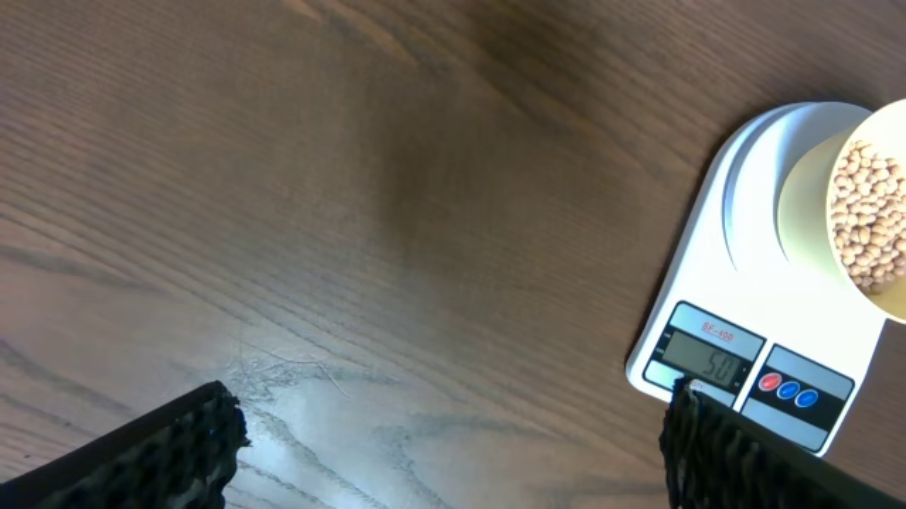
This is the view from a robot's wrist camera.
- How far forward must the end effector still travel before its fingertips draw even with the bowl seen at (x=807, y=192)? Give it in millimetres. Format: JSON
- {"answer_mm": 164}
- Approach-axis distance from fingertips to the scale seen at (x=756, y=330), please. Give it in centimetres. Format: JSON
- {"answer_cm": 16.6}
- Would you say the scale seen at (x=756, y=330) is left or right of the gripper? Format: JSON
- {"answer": "right"}
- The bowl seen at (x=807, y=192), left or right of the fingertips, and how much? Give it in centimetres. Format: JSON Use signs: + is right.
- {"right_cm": 18.9}
